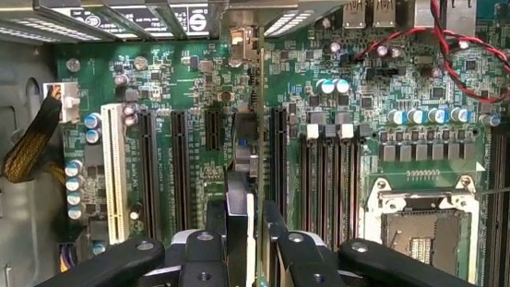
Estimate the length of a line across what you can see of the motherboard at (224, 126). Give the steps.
Actual span ~ 26.9 cm
Edge pixels: (77, 114), (495, 148)
Apparent span = sqrt((495 - 77)**2 + (148 - 114)**2) = 419 px
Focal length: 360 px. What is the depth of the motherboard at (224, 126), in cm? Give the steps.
Depth = focal length * actual span / apparent span = 360 * 26.9 / 419 = 23.1 cm
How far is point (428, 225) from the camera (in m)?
0.236
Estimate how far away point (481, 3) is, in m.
0.215
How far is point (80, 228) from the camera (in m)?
0.231
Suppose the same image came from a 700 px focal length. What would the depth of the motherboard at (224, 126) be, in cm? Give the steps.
Depth = focal length * actual span / apparent span = 700 * 26.9 / 419 = 44.9 cm
